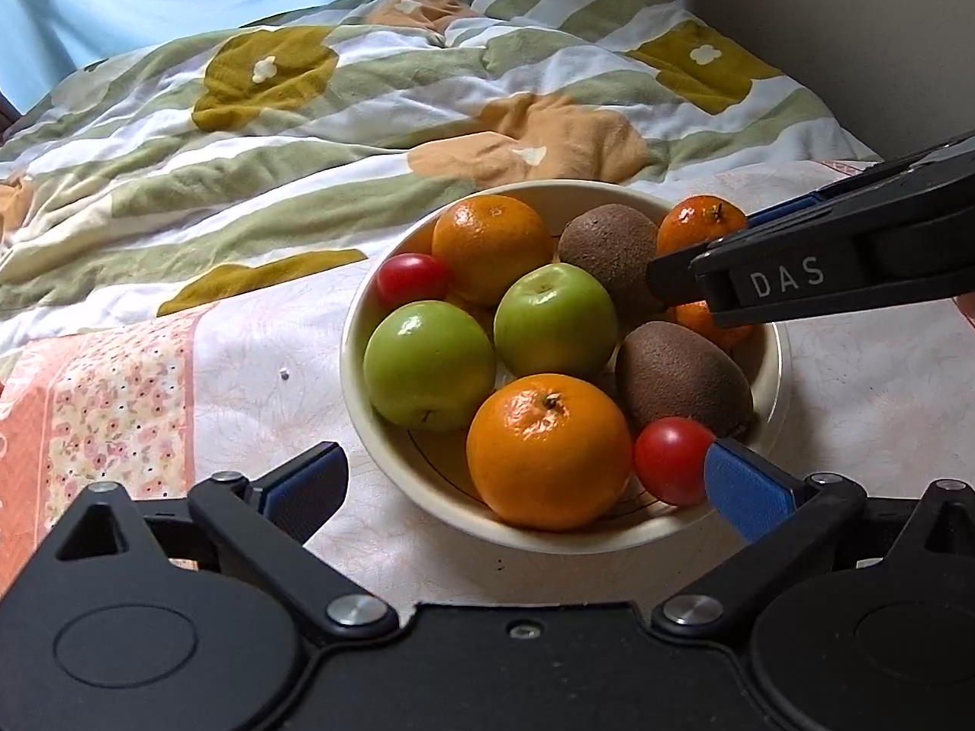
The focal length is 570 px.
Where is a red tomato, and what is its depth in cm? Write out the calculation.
Position in the image: (672, 460)
Edges: (663, 502), (679, 416)
Span in the image = √((679 - 663)² + (502 - 416)²) = 87 px
True span ≈ 3.2 cm
Distance = focal length × true span / span in the image = 570 × 3.2 / 87 = 21.0 cm
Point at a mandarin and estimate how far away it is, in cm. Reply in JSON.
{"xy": [699, 223], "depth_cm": 19.6}
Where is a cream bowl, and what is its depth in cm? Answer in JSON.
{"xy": [381, 452], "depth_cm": 21.1}
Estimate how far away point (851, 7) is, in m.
0.775
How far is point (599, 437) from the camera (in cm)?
19.5
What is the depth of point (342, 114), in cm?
71.8
